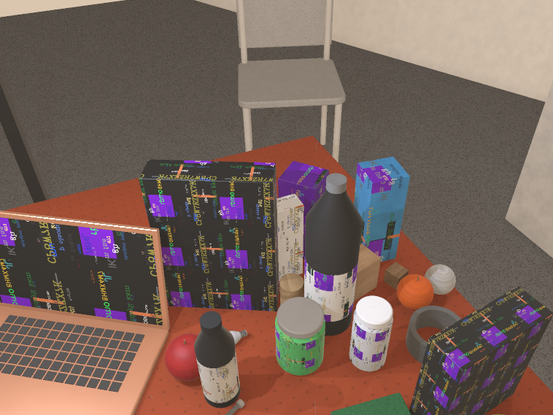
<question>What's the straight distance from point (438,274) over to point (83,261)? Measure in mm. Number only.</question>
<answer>632</answer>
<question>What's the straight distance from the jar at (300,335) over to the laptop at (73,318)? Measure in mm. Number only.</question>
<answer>435</answer>
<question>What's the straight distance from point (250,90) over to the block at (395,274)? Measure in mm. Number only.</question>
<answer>1330</answer>
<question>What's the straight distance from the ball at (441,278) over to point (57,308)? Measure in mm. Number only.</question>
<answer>704</answer>
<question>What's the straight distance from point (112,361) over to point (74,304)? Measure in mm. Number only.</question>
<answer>136</answer>
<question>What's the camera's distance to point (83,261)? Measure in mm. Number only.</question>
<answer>856</answer>
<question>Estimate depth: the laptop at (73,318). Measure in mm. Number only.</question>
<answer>920</answer>
